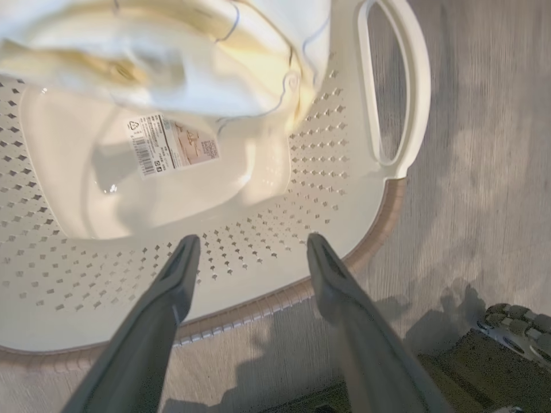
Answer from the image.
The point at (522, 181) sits 19 inches from the camera.
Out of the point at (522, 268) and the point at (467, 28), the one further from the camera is the point at (522, 268).
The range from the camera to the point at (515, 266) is 20 inches.
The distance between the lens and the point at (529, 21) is 17 inches.
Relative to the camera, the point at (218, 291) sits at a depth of 7 inches.
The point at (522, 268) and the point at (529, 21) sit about 16 inches from each other.
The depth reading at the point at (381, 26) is 13 inches.
